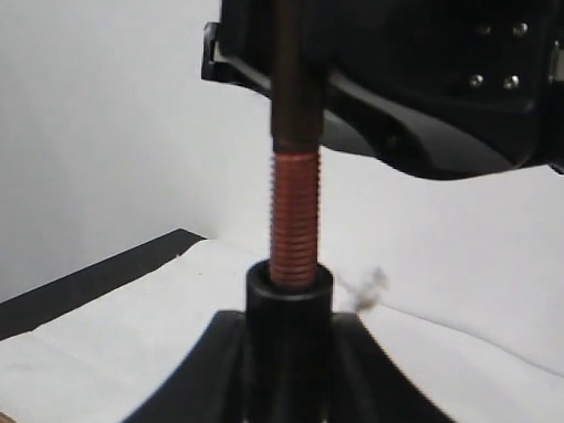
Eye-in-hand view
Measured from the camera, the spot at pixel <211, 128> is 0.875 m away.
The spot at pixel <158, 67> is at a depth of 0.885 m.
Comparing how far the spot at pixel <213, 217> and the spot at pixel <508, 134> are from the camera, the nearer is the spot at pixel <508, 134>.
